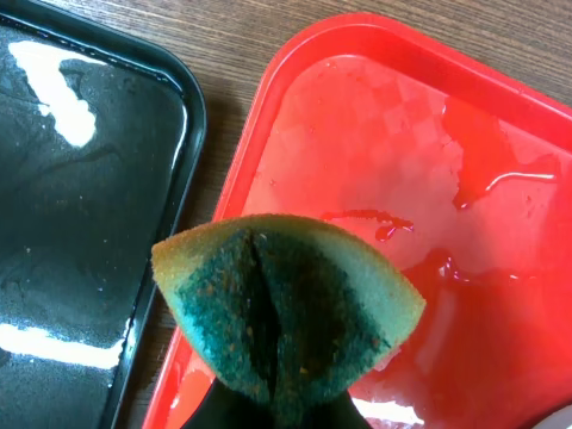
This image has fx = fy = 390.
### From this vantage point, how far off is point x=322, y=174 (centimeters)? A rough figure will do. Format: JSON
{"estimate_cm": 19}

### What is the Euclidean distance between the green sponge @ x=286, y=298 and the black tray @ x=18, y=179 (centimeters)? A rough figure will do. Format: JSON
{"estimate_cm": 16}

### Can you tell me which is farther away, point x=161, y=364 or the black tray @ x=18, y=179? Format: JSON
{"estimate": "point x=161, y=364"}

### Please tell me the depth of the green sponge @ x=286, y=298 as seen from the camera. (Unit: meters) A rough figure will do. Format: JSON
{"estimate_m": 0.07}

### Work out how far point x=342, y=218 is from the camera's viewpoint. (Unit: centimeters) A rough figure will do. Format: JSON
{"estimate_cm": 20}

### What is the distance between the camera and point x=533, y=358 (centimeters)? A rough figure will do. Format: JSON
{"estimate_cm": 25}

